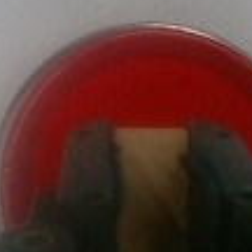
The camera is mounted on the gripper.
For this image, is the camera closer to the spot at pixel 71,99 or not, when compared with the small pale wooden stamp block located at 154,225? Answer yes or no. no
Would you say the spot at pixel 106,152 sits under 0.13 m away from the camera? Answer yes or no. yes
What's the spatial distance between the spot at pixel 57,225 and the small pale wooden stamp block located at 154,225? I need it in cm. Best guess: 2.3 cm.
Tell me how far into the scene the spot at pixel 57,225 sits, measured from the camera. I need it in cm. It's 7.6 cm away.
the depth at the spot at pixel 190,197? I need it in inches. 3.6 in.
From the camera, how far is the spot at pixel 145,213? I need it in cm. I'd estimate 9.2 cm.
